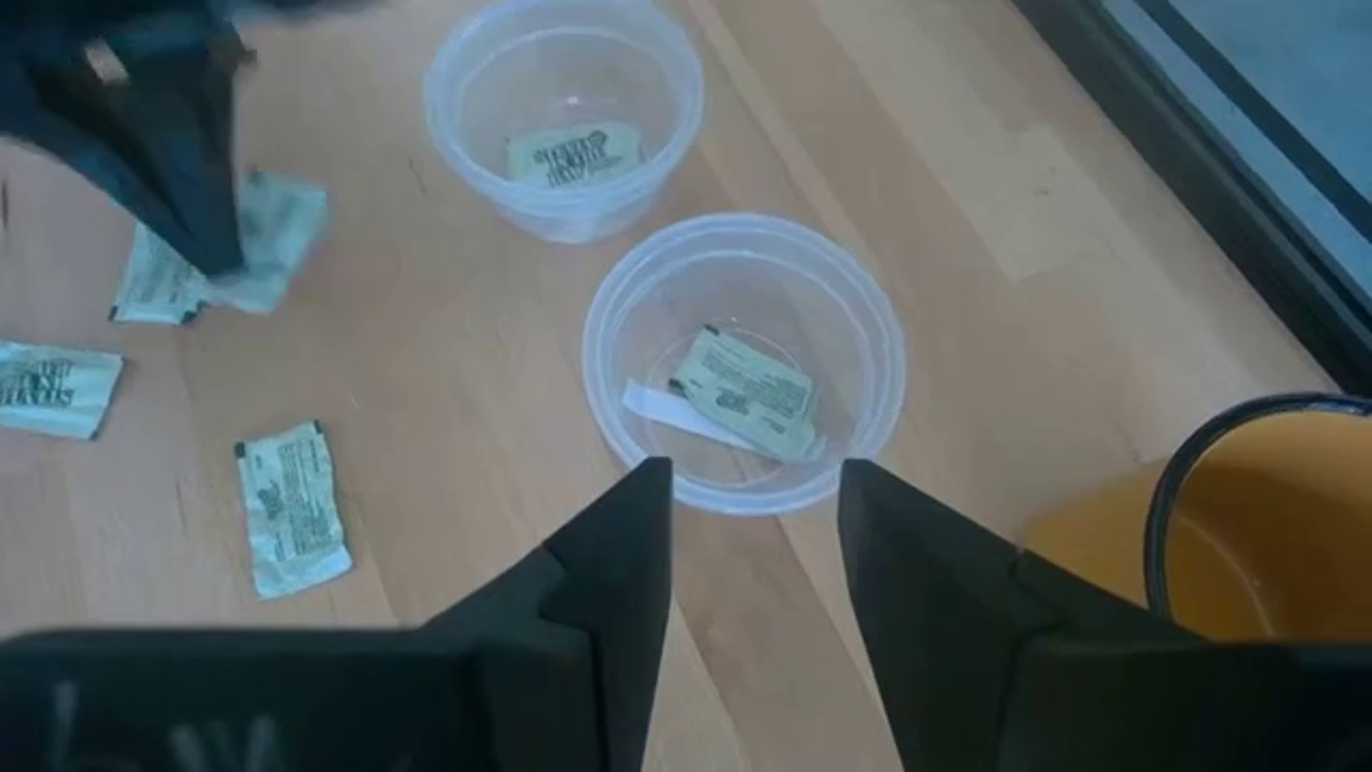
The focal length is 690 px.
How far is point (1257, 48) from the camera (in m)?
0.354
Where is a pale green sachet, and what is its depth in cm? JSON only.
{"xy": [296, 545], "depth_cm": 24.6}
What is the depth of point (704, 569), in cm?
24.8
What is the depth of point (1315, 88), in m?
0.342
